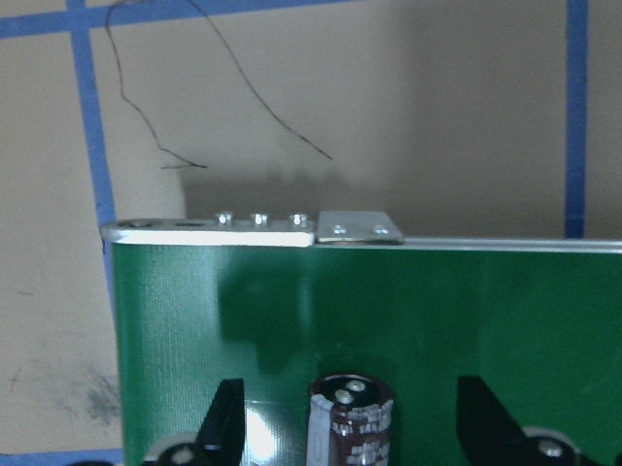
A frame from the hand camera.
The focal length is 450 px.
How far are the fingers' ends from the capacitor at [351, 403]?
Around 0.2 in
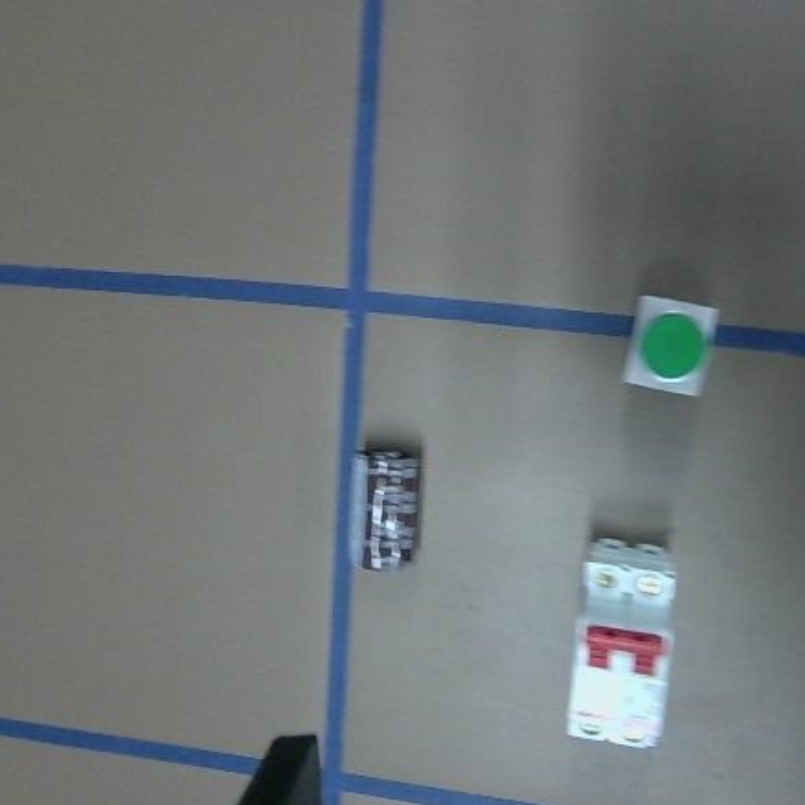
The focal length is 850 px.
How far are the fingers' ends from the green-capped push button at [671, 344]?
Around 8.5 in
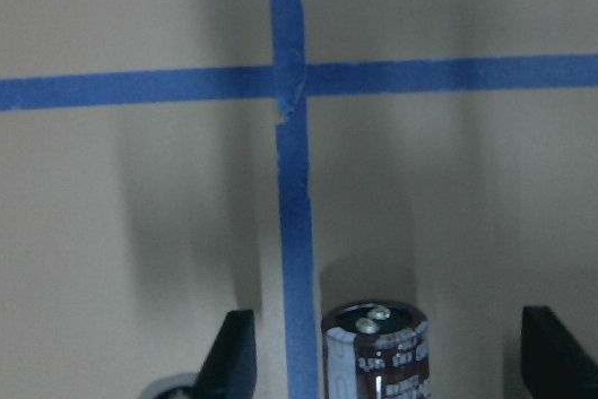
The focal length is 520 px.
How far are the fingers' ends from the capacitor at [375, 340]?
Around 0.8 in
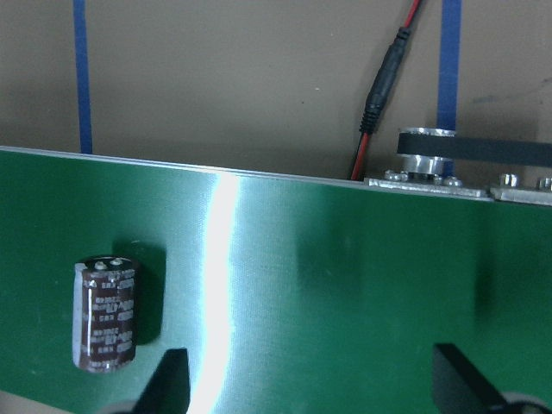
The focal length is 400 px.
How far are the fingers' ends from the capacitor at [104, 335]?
Around 4.1 in
